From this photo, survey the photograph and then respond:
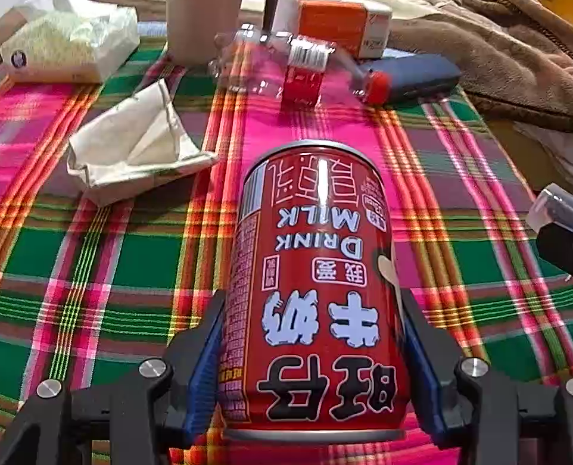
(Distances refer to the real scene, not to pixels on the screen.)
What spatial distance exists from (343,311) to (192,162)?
0.161 meters

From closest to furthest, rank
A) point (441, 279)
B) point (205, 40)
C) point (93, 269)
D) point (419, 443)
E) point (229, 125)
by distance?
point (419, 443)
point (93, 269)
point (441, 279)
point (229, 125)
point (205, 40)

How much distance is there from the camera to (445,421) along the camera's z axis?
0.065 meters

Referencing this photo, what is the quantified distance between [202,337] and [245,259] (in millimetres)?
25

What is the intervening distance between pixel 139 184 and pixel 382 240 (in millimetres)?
156

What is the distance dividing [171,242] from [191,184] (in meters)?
0.048

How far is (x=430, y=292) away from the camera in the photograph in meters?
0.202

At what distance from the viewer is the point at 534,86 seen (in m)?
0.576

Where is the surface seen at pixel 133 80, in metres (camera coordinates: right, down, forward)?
(-0.150, -0.142, 0.308)

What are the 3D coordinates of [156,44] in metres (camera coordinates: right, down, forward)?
(-0.155, -0.213, 0.365)

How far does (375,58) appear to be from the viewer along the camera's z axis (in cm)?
39.7

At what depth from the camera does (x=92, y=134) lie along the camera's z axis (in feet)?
0.624

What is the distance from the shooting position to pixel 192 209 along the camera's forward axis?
0.220 m

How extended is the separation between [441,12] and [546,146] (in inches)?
15.72

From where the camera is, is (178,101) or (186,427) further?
(178,101)

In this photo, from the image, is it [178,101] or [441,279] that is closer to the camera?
[441,279]

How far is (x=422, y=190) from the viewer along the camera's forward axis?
25.5 cm

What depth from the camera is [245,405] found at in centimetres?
7.8

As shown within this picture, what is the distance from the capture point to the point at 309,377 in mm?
76

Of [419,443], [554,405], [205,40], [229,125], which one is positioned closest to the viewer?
[554,405]

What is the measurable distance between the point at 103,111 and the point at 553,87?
785 millimetres

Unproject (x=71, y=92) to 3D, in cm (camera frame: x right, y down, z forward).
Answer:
(-20.8, -12.7, 28.6)

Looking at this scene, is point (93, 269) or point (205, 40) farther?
point (205, 40)
